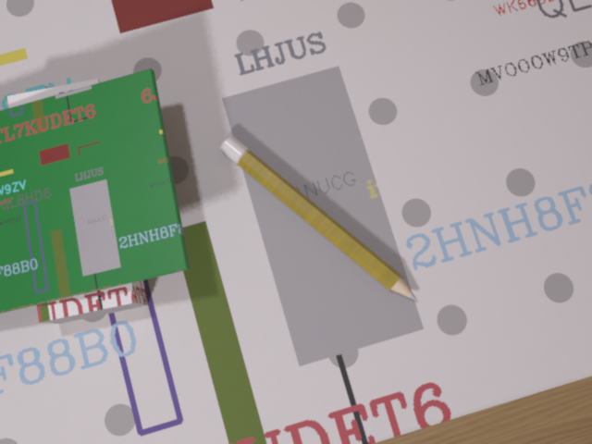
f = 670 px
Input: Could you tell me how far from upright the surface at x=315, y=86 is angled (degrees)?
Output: ~90 degrees
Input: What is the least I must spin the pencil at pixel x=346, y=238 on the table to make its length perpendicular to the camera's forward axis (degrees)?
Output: ~40 degrees
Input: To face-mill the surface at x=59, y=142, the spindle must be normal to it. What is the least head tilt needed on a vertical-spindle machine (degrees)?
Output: ~10 degrees
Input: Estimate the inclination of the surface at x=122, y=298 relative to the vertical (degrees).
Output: ~90 degrees
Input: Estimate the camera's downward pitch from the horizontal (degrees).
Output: ~80 degrees
